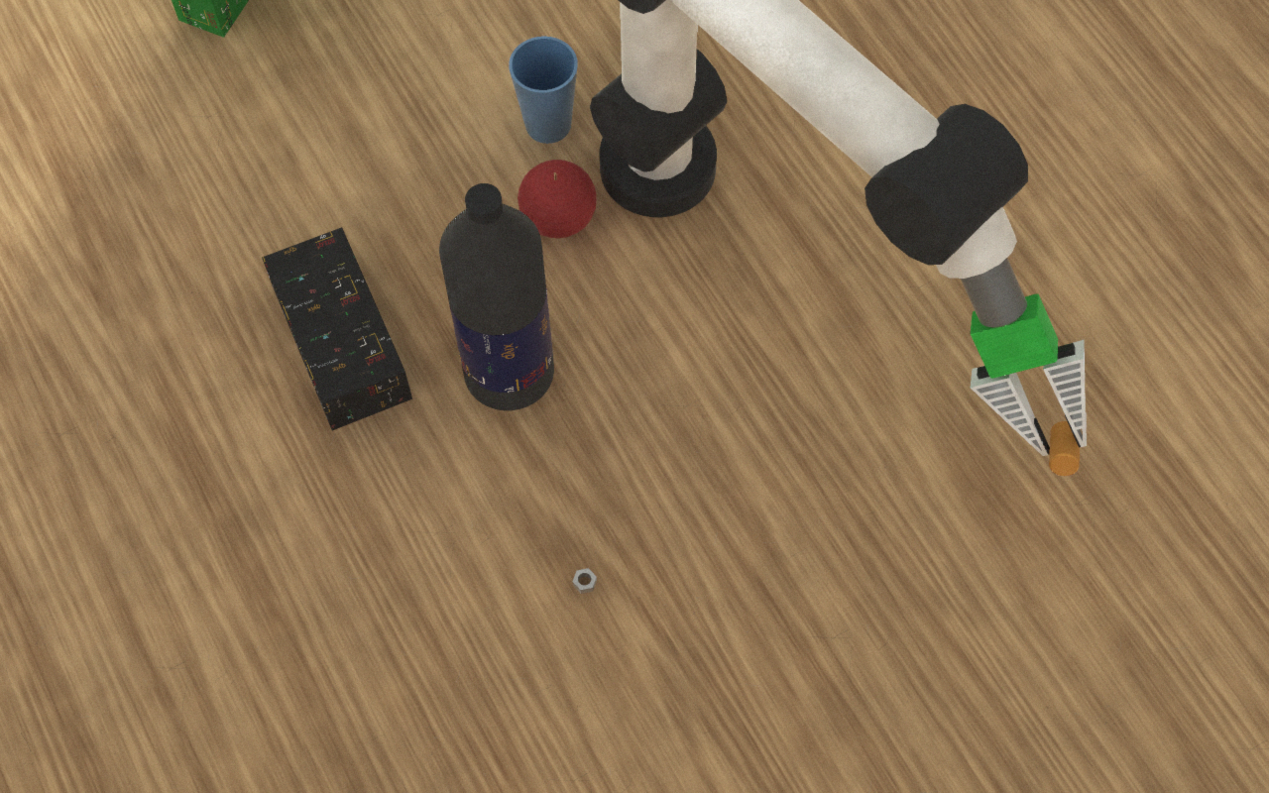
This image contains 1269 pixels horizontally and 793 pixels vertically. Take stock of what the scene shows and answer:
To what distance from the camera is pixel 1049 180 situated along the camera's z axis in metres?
1.875

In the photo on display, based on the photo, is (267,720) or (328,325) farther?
(328,325)

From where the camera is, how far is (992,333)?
155.8 centimetres

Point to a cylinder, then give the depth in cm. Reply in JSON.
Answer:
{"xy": [1063, 450], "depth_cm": 161.9}

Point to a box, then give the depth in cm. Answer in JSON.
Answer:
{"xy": [337, 328], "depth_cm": 173.7}

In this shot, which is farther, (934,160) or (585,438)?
(585,438)

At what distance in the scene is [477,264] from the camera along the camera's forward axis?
5.055 ft

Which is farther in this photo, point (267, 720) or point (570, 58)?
point (570, 58)

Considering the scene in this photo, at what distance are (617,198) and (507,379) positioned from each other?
25.7 centimetres

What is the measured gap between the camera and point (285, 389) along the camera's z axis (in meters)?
1.777

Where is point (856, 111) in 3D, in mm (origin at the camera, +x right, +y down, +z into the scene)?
(178, -229, 1482)

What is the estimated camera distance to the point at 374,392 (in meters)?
1.726

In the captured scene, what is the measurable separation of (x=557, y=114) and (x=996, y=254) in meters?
0.537

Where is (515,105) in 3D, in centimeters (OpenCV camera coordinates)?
(-12.5, -30.3, 192.0)

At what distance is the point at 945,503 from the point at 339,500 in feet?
1.860

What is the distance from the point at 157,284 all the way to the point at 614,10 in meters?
0.563

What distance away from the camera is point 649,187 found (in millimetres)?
1833

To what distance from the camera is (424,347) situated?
1.796 m

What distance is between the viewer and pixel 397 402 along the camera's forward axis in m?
1.764
